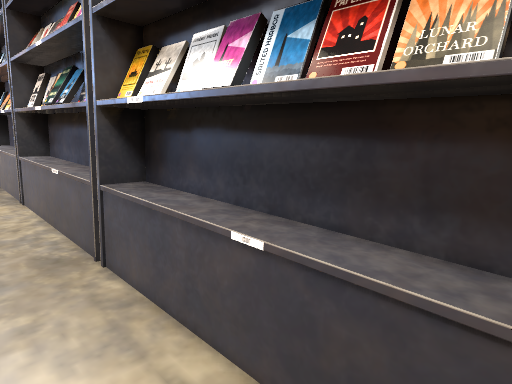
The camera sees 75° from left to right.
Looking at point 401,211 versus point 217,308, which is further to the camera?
point 217,308

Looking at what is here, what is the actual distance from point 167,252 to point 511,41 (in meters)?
0.806

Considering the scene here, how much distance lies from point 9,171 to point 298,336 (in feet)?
8.156

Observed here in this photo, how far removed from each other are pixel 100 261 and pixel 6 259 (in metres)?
0.341

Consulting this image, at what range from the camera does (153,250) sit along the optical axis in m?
0.928

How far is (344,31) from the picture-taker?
580 mm

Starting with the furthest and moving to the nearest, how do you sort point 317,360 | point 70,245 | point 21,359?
point 70,245 > point 21,359 > point 317,360

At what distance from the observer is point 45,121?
206.4 cm

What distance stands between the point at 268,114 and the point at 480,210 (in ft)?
1.547

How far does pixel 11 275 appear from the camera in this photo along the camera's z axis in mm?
1101

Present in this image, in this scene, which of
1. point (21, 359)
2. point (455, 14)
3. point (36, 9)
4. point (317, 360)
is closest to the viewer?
point (455, 14)

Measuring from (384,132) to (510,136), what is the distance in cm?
18.4

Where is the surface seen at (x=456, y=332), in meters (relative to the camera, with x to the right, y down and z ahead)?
(0.243, 0.170, 0.403)

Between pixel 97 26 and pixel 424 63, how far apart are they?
100.8cm

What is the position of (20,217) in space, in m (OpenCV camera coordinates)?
(-1.264, 0.137, 1.786)

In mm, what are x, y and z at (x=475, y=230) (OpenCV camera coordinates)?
(340, 60, 515)

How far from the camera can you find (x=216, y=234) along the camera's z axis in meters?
0.718

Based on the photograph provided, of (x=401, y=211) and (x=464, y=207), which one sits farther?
(x=401, y=211)

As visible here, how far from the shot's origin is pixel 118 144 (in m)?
1.160

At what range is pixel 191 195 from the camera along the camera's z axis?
1.012 metres

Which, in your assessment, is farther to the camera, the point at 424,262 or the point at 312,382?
the point at 312,382

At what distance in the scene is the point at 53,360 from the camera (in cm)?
71.1

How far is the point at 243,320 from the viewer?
2.241ft
